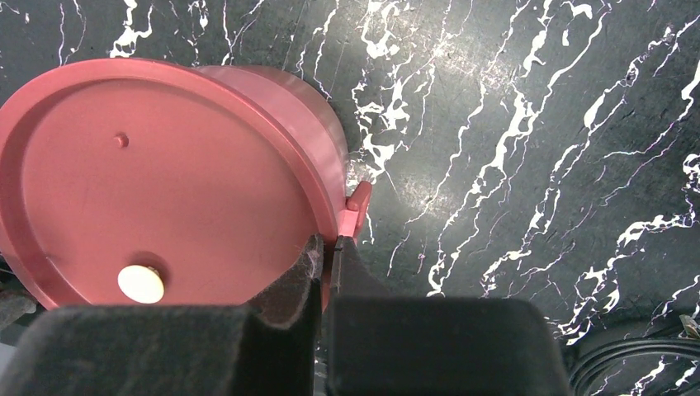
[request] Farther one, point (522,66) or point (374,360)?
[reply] point (522,66)
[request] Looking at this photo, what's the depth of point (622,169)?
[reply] 305 mm
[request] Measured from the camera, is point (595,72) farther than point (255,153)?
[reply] yes
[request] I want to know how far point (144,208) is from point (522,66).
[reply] 278 mm
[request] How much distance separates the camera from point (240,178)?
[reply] 141 mm
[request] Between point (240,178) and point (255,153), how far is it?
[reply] 13 mm
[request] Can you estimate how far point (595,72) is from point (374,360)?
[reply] 332 mm
